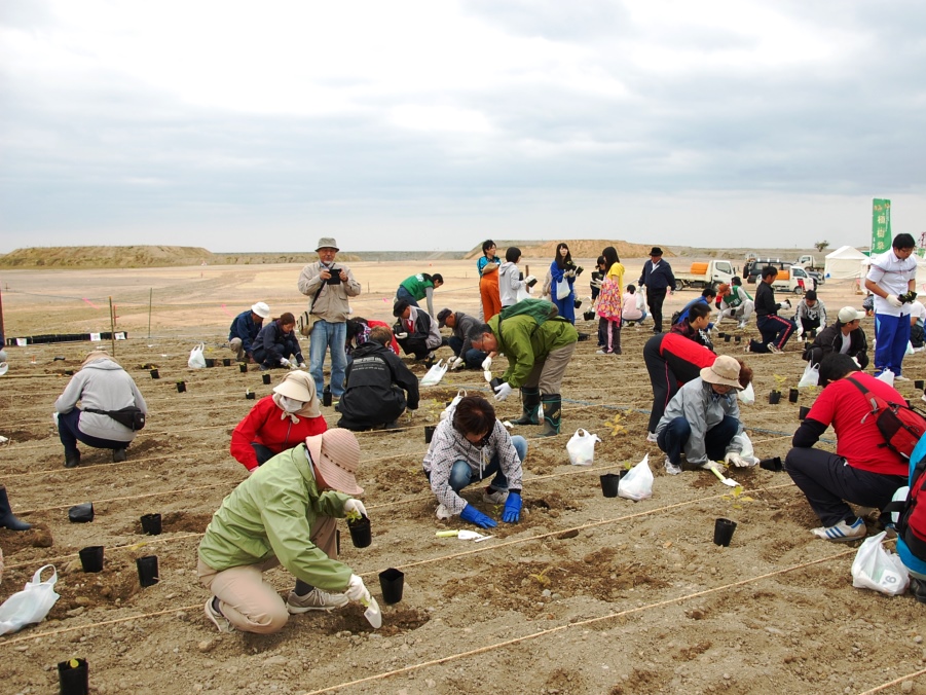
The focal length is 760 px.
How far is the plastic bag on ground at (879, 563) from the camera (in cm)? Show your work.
Endpoints: (884, 531), (884, 594)
True size ≈ 30.5 cm
Size in the image = 594 - 531 = 63 px
Distance = focal length × true size / size in the image = 760 × 30.5 / 63 = 367.9 cm
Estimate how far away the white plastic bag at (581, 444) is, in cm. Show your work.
Endpoints: (585, 429), (573, 465)
True size ≈ 29.6 cm
Size in the image = √((585 - 573)² + (465 - 429)²) = 38 px
Distance = focal length × true size / size in the image = 760 × 29.6 / 38 = 592.0 cm
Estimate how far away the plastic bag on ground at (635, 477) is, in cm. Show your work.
Endpoints: (646, 454), (646, 498)
True size ≈ 29.9 cm
Size in the image = 498 - 454 = 44 px
Distance = focal length × true size / size in the image = 760 × 29.9 / 44 = 516.5 cm
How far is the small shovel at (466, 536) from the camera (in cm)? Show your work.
Endpoints: (436, 532), (490, 537)
True size ≈ 32.4 cm
Size in the image = √((490 - 436)² + (537 - 532)²) = 54 px
Distance = focal length × true size / size in the image = 760 × 32.4 / 54 = 456.0 cm
